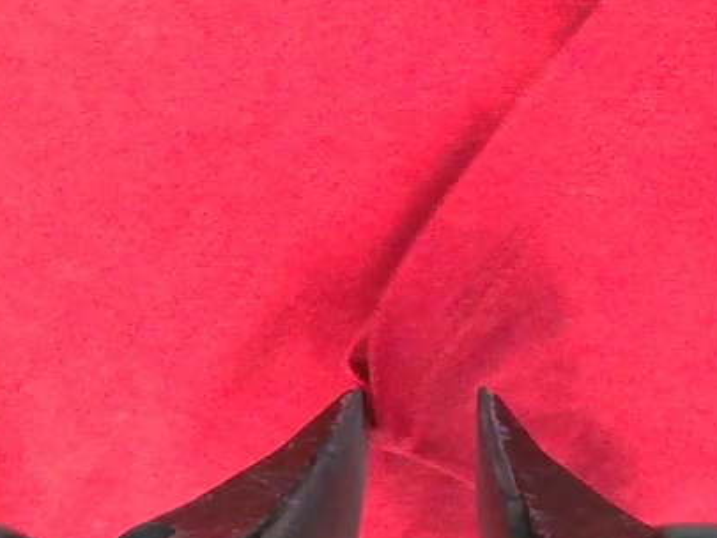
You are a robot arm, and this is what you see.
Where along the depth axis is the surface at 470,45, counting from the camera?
About 13 centimetres
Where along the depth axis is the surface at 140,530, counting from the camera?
About 8 centimetres
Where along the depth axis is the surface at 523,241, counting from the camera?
About 14 centimetres
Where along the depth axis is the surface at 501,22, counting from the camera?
About 13 centimetres
